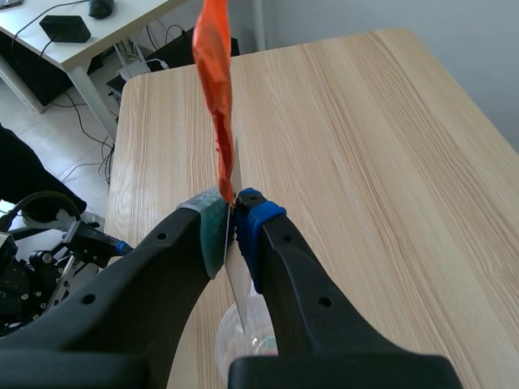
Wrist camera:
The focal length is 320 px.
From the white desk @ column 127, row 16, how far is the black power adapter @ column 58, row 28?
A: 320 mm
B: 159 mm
B
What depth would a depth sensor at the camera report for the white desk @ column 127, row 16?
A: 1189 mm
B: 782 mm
B
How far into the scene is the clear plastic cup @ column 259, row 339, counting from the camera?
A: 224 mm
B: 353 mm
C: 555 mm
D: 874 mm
B
